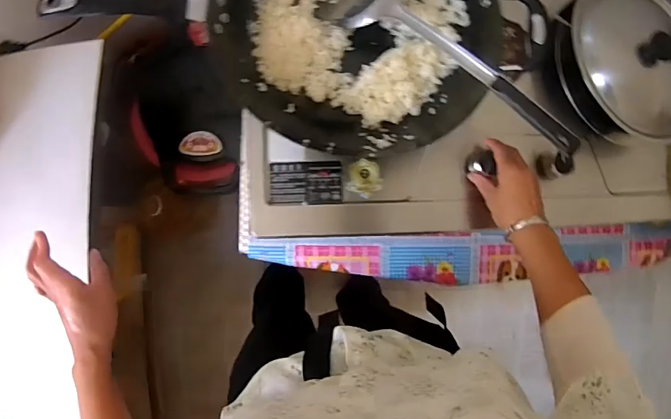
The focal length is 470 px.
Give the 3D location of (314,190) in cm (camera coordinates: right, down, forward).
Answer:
(-2.8, -2.5, 62.3)

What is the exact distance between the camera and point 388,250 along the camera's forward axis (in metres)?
0.734

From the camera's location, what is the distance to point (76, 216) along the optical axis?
2.097ft

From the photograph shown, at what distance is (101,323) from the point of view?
0.399m

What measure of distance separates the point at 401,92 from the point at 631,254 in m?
0.554

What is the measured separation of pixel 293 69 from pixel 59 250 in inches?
17.84

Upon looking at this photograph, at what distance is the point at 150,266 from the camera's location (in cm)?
121.6

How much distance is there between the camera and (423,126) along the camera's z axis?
53.1 cm

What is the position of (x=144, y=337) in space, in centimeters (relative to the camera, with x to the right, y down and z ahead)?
(-51.4, 35.0, 115.9)

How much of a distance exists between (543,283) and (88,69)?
0.715 m

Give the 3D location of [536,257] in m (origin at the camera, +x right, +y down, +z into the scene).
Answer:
(0.217, 0.052, 0.472)

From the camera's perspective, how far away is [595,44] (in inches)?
21.47

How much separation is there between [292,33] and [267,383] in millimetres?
396

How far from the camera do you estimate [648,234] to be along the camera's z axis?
2.366ft

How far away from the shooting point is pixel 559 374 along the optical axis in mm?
399

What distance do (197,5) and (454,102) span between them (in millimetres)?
313

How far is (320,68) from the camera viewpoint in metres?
0.544
